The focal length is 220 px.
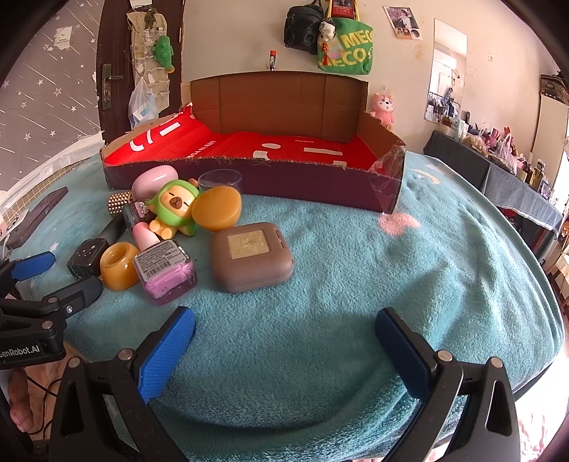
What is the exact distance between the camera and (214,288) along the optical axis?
12.6 centimetres

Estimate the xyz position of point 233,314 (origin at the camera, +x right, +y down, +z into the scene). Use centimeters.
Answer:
(-2.8, 3.7, 11.3)

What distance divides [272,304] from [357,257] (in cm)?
7.1

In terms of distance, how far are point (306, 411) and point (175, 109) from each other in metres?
1.740

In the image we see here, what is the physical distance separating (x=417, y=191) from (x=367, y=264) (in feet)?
0.621

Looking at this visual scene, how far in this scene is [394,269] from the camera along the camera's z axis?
0.465 ft

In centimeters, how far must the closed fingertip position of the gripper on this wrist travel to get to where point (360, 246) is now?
7.4

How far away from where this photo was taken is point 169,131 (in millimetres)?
323

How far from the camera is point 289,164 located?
0.174 metres

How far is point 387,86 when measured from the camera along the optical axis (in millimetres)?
1016

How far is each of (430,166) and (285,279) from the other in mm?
454

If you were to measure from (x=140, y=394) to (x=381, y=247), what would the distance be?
17.5 cm

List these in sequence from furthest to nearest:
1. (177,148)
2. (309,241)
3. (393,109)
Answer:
(393,109), (177,148), (309,241)

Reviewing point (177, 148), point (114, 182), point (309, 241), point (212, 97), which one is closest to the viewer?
point (309, 241)

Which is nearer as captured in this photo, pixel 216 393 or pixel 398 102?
pixel 216 393

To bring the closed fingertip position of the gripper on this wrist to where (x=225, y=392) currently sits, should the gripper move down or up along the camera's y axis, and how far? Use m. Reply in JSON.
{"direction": "down", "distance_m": 0.029}

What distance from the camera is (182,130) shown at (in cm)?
34.8

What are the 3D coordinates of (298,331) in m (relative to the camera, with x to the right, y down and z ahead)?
(0.007, 0.043, 0.107)

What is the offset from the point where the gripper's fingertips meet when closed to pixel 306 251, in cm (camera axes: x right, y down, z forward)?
(1.4, -3.3, 2.6)

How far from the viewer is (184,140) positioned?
33.9 centimetres

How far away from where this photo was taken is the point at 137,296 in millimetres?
114

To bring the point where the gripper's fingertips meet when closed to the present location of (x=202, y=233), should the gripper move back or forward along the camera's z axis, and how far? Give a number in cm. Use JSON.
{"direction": "forward", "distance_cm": 3.6}

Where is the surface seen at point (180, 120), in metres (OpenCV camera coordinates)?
(-0.211, -0.255, 0.347)

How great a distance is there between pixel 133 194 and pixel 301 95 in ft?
1.123

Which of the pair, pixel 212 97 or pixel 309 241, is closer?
pixel 309 241

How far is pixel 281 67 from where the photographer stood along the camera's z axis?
3.410 feet

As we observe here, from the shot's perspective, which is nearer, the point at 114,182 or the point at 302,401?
the point at 302,401
